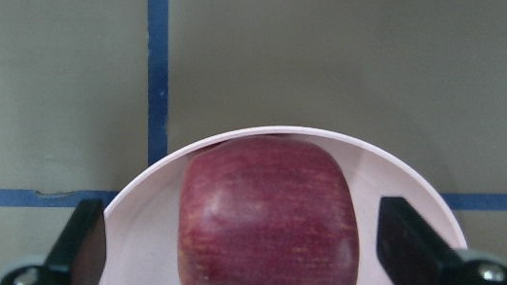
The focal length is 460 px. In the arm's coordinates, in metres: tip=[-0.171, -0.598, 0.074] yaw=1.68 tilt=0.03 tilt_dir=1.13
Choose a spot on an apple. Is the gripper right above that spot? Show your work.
Apple: pixel (270, 246)
Spot straight below the gripper: (240, 211)
Offset right in the image ≈ 0.010 m
Offset up in the image ≈ -0.010 m
Image right, in the arm's axes = (cos(yaw), sin(yaw)) = (cos(1.68), sin(1.68)) = (-0.109, 0.994)
Image up, in the arm's axes = (-sin(yaw), cos(yaw)) = (-0.994, -0.109)
Move = offset right · image right + offset up · image up = 0.010 · (-0.109, 0.994) + (-0.010) · (-0.994, -0.109) = (0.009, 0.011) m
Goal = tip + move = (-0.171, -0.598) + (0.009, 0.011) = (-0.162, -0.587) m
Distance to move = √(0.009² + 0.011²) = 0.014 m
Lined up (within 0.02 m)? 0.014 < 0.02, so yes
